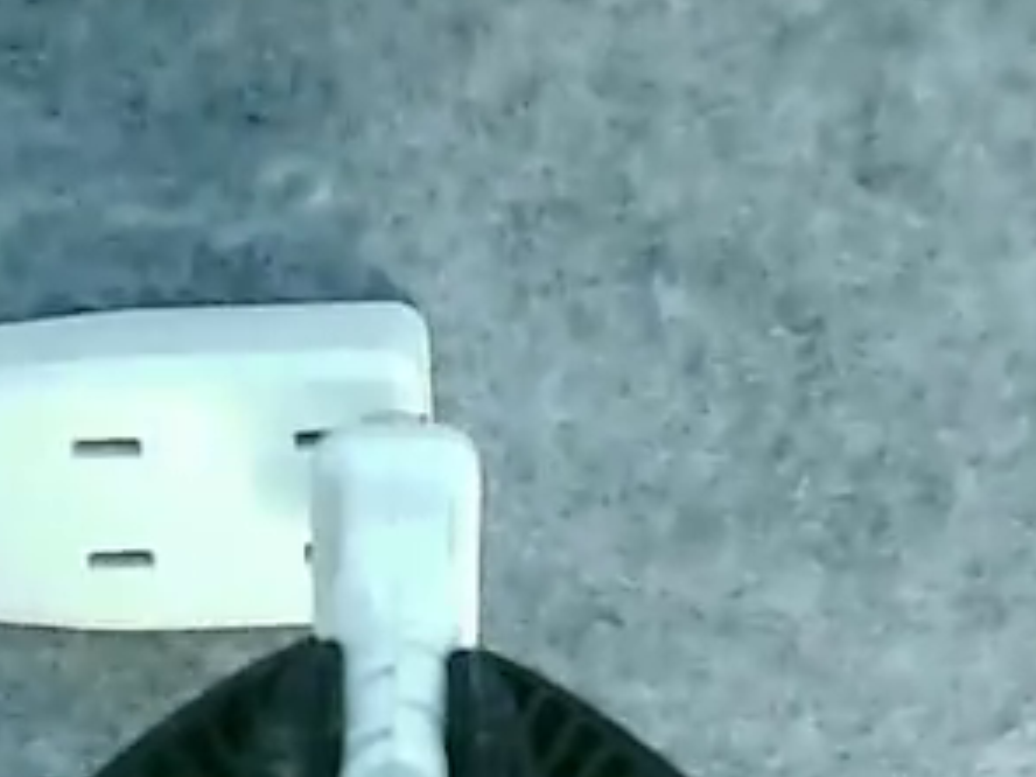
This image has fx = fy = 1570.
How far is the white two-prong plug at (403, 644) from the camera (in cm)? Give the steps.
Real size ≈ 1.2 cm
Edge pixels: (337, 644), (474, 644)
Size in pixels = 474 - 337 = 137 px
Distance from the camera = focal length × real size / size in pixels = 1570 × 1.2 / 137 = 13.8 cm
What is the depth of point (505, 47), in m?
0.16
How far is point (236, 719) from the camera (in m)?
0.12
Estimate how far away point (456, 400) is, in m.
0.17
